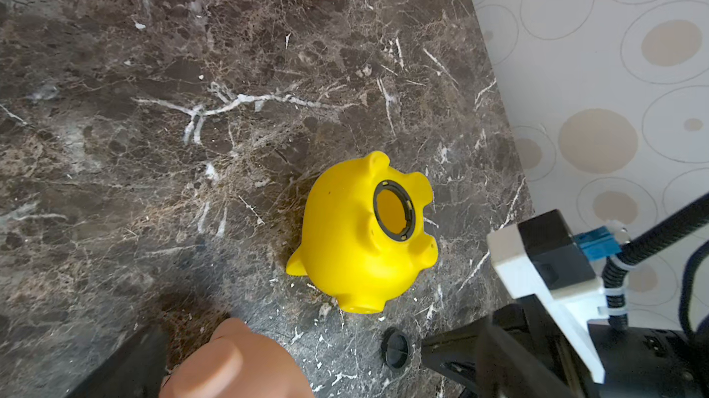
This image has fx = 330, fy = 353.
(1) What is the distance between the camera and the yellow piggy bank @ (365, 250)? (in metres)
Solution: ~0.236 m
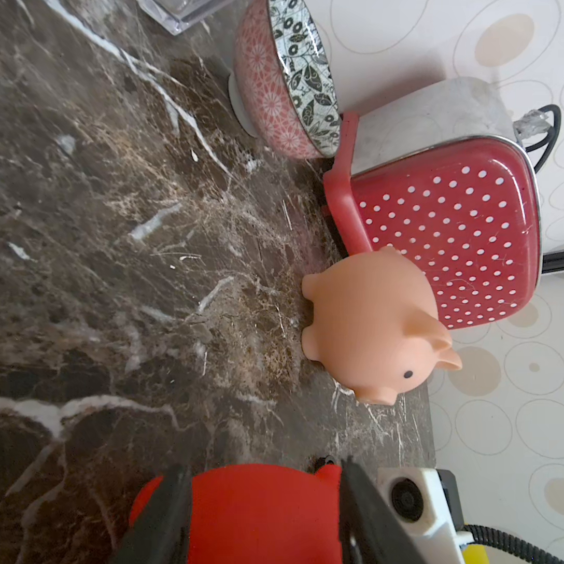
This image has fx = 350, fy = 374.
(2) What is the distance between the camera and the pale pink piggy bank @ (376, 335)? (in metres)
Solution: ~0.258 m
